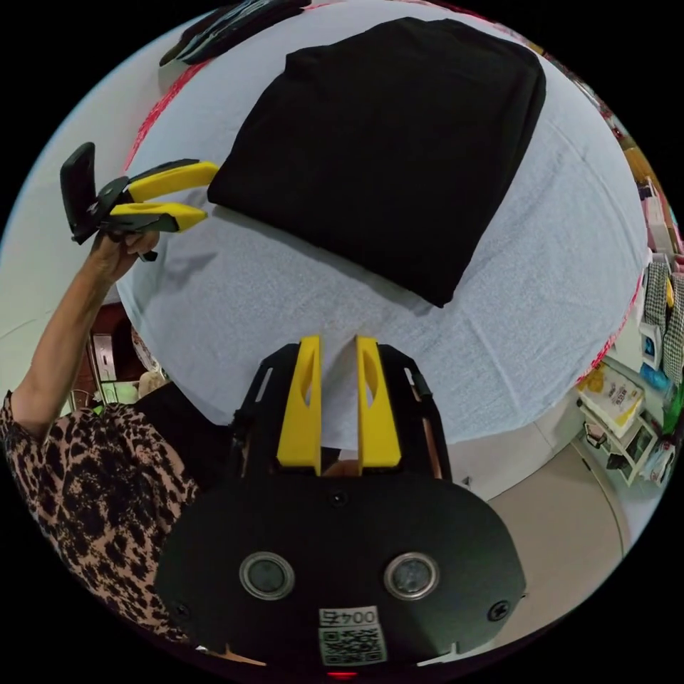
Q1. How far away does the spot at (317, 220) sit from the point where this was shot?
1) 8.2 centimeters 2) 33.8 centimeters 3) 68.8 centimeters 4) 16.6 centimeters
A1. 4)

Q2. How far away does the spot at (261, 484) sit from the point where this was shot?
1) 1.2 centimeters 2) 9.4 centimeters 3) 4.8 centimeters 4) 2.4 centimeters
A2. 3)

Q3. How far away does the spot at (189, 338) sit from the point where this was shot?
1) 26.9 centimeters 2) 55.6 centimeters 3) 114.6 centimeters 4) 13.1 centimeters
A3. 1)

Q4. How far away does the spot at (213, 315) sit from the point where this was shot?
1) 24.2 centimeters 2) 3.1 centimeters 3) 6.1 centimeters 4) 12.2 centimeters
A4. 1)

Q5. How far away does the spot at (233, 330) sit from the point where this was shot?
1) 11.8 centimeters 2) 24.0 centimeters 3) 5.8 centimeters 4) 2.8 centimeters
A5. 2)

